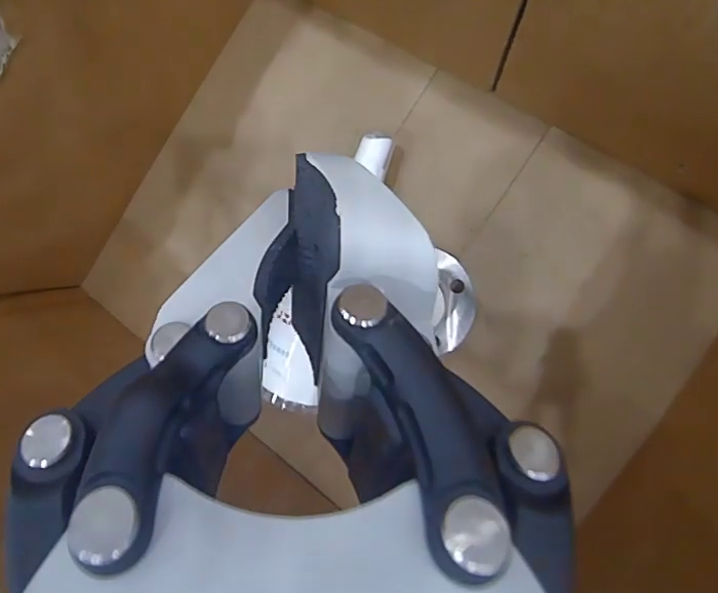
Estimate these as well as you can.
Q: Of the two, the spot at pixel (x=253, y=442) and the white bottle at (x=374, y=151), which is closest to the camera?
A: the white bottle at (x=374, y=151)
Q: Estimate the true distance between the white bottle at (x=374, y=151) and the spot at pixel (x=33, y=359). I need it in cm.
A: 18.4 centimetres
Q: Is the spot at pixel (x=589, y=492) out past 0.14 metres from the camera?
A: yes
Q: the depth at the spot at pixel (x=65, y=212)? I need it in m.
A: 0.235 metres
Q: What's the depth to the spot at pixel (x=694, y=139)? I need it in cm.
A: 17.3 centimetres
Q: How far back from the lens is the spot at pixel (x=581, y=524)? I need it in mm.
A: 256 millimetres
